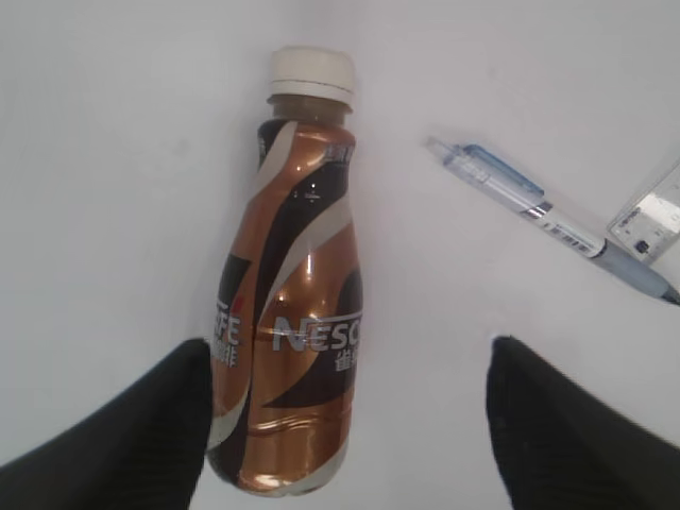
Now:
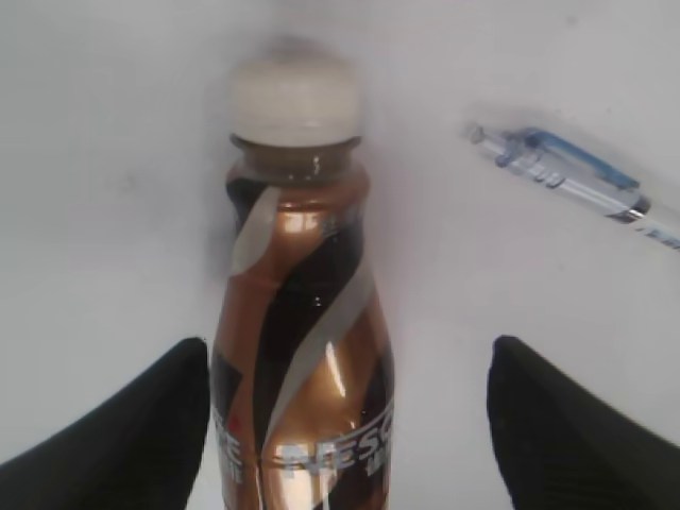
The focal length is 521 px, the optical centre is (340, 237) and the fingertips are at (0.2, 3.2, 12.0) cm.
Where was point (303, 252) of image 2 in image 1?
[308, 170]
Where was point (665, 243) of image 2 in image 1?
[565, 239]
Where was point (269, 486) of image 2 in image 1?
[258, 358]
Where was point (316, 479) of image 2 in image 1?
[296, 356]
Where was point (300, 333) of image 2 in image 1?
[297, 229]
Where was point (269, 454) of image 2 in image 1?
[263, 324]
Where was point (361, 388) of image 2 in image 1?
[337, 286]
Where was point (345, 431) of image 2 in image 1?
[323, 315]
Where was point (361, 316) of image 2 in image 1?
[341, 232]
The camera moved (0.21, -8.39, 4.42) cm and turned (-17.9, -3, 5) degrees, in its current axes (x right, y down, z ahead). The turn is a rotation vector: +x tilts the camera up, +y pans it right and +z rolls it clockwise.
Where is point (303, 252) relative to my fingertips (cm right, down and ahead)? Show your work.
Same point in image 1: (308, 170)
Lens distortion: small
Corrected for the turn = (308, 170) rotated by (17.9, 3, -5) degrees = (320, -6)
Shift in y = -6 - 252 = -258 px
Pixels from centre = -6 - 237 = -243 px
Depth = (focal length · move down - pixels from centre · move ahead) / shift = (521 · (-8.39) - (-243) · 4.42) / (-258) = (-4371.19 - (-1074.06)) / (-258) = -3297.13 / (-258) = 12.8 cm
Right of the camera = (x - centre x) · depth / focal length = (303 - 340) · 12.8 / 521 = -0.9 cm
Down from the camera = (y - centre y) · depth / focal length = (252 - 237) · 12.8 / 521 = 0.4 cm
Offset = (right, down, depth) - fingertips = (-0.9, 0.4, 12.8) - (0.2, 3.2, 12.0) = (-1.1, -2.8, 0.8) cm
Would the fingertips close on that exact spot? no
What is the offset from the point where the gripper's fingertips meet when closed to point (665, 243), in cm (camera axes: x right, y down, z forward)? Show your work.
Same point in image 1: (565, 239)
Lens distortion: small
Corrected for the turn = (565, 239) rotated by (17.9, 3, -5) degrees = (604, 46)
Shift in y = 46 - 243 = -197 px
Pixels from centre = 46 - 237 = -191 px
Depth = (focal length · move down - pixels from centre · move ahead) / shift = (521 · (-8.39) - (-191) · 4.42) / (-197) = (-4371.19 - (-844.22)) / (-197) = -3526.97 / (-197) = 17.9 cm
Right of the camera ≈ 11.0 cm
Down from the camera ≈ 0.2 cm
Offset = (right, down, depth) - fingertips = (11.0, 0.2, 17.9) - (0.2, 3.2, 12.0) = (10.8, -3.0, 5.9) cm
Would the fingertips close on that exact spot? no
